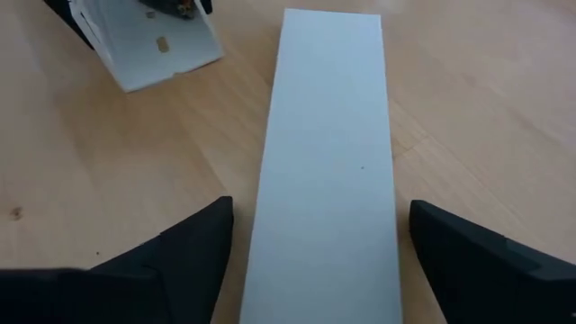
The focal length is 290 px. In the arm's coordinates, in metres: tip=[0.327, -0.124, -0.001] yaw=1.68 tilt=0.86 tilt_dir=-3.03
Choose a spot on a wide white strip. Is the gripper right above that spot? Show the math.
Wide white strip: pixel (322, 279)
Spot straight below the gripper: (318, 213)
Offset right in the image: about -0.001 m
Offset up in the image: about -0.024 m
Image right, in the arm's axes = (cos(yaw), sin(yaw)) = (cos(1.68), sin(1.68)) = (-0.109, 0.994)
Image up, in the arm's axes = (-sin(yaw), cos(yaw)) = (-0.994, -0.109)
Move = offset right * image right + offset up * image up = -0.001 * (-0.109, 0.994) + (-0.024) * (-0.994, -0.109) = (0.024, 0.002) m
Target = tip + move = (0.327, -0.124) + (0.024, 0.002) = (0.351, -0.122) m
Distance to move = sqrt(0.024^2 + 0.002^2) = 0.024 m
Lined up (within 0.02 m)? 0.024 >= 0.02, so no
